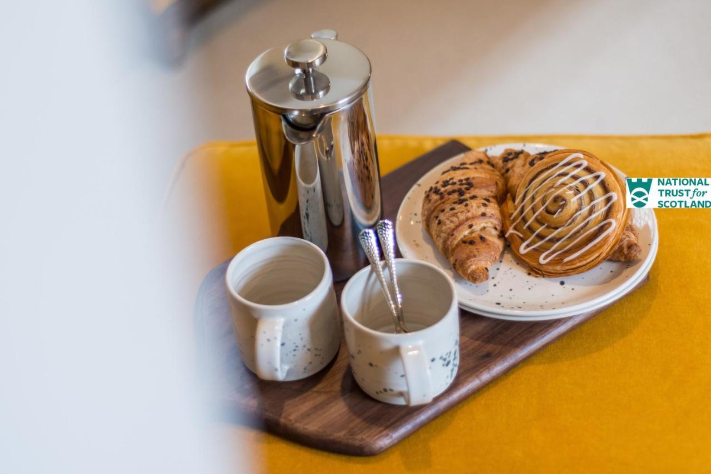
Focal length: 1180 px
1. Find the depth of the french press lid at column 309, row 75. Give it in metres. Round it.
Somewhere near 0.96 metres.
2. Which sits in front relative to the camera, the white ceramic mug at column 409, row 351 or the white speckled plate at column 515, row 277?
The white ceramic mug sits closer.
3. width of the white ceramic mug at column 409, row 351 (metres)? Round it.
Approximately 0.09 metres.
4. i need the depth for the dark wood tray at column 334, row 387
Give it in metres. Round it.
About 0.95 metres.
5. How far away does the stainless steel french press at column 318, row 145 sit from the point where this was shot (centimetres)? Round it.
That's 97 centimetres.
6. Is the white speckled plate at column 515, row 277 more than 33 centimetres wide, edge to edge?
no
